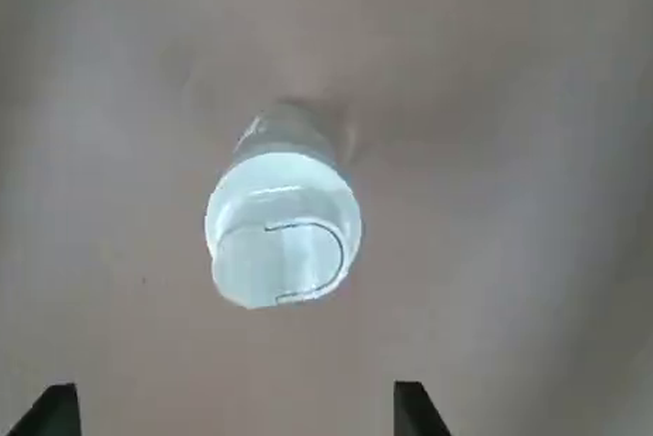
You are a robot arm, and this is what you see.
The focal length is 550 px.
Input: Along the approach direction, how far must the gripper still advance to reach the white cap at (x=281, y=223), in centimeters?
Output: About 2.7 centimeters
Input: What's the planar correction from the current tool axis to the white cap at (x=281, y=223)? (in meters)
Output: Right by 0.012 meters, up by 0.043 meters
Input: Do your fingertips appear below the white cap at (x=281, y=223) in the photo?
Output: Yes
